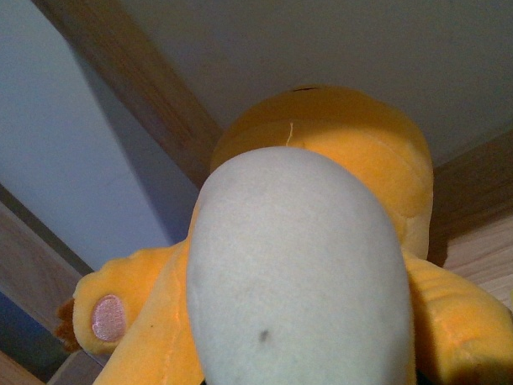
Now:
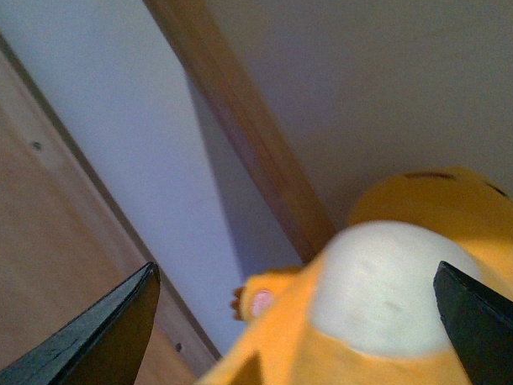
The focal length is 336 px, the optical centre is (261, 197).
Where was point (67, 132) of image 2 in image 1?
out of view
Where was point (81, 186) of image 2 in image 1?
out of view
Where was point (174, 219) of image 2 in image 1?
[83, 197]
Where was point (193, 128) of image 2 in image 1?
[75, 78]
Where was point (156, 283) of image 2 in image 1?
on the gripper
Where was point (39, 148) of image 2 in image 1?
out of view
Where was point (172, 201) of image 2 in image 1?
[75, 175]
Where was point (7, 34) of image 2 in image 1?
out of view
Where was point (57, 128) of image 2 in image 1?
out of view
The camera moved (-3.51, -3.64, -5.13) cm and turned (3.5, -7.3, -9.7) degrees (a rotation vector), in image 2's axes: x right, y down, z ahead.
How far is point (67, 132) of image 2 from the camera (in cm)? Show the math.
In image 1: out of view, so can't triangulate
Depth ≈ 46.7 cm
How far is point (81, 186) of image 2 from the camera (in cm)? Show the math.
In image 1: out of view, so can't triangulate
Depth ≈ 46.2 cm
